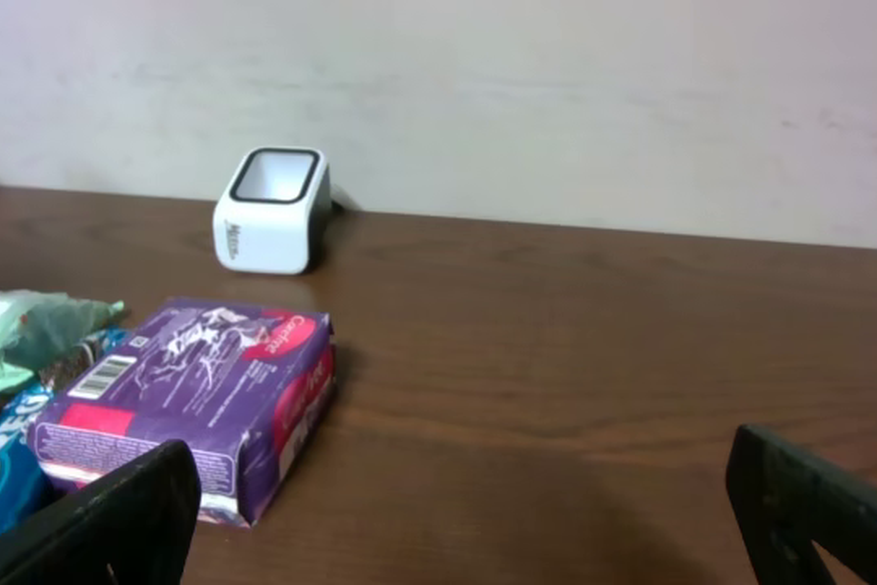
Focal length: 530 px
Right now, the pale teal foil packet is 14.3 inches from the gripper tips.
